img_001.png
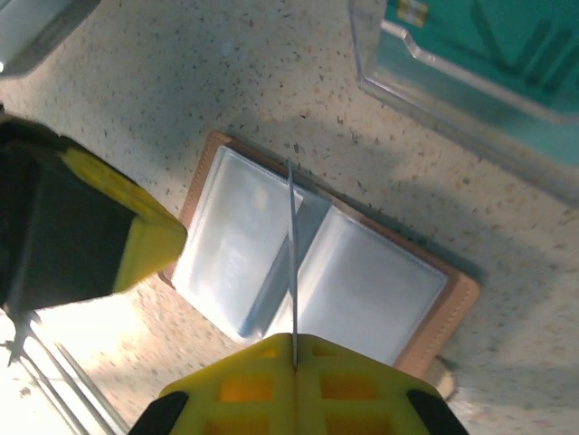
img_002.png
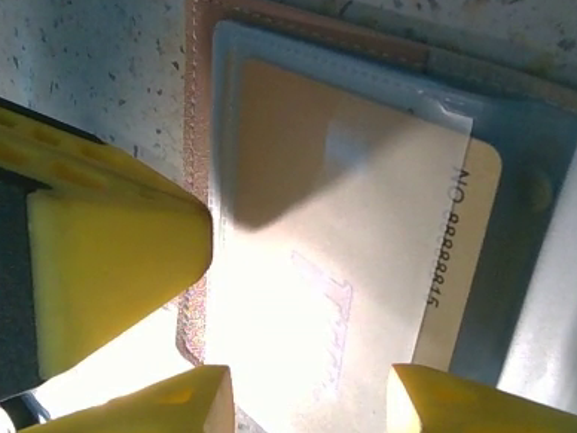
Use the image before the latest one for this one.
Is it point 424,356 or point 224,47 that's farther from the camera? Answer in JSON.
{"result": "point 224,47"}
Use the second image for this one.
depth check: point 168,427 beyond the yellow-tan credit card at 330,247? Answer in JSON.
{"result": false}
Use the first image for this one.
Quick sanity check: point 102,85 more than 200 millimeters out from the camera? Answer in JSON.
{"result": true}
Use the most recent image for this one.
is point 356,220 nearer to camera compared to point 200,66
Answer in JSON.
{"result": true}
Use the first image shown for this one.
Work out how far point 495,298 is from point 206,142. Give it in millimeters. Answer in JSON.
{"result_mm": 169}
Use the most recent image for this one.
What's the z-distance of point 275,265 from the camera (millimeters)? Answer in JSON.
{"result_mm": 121}
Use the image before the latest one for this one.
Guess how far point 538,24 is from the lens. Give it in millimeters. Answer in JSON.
{"result_mm": 101}
